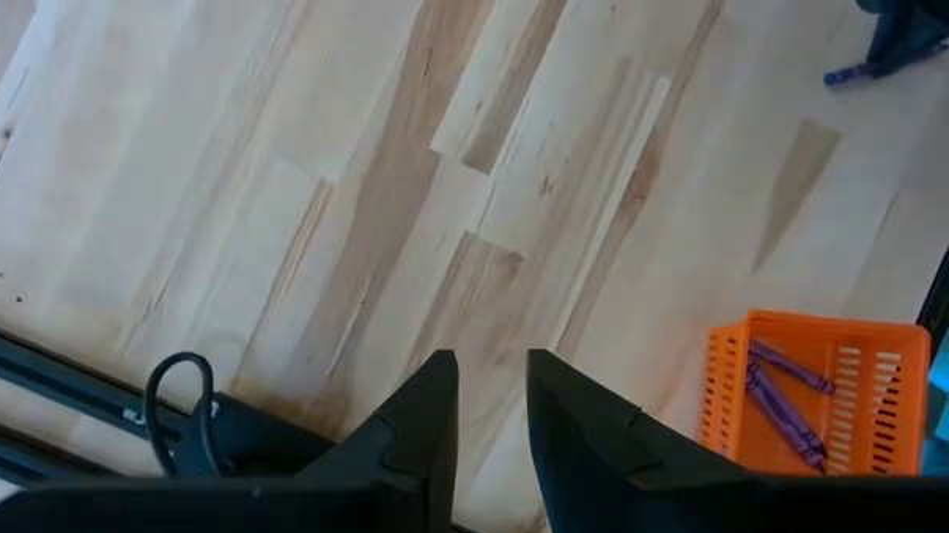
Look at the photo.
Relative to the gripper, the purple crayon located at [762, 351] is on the right.
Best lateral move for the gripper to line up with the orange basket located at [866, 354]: right.
